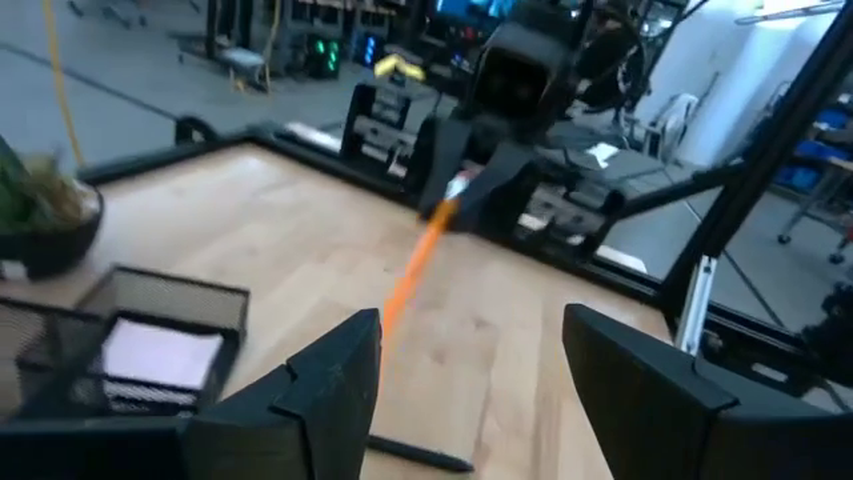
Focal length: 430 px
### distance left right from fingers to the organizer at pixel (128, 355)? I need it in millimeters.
left by 234 millimeters

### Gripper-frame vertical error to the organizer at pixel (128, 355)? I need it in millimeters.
down by 130 millimeters

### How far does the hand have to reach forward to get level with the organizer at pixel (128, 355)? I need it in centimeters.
17.2 centimeters

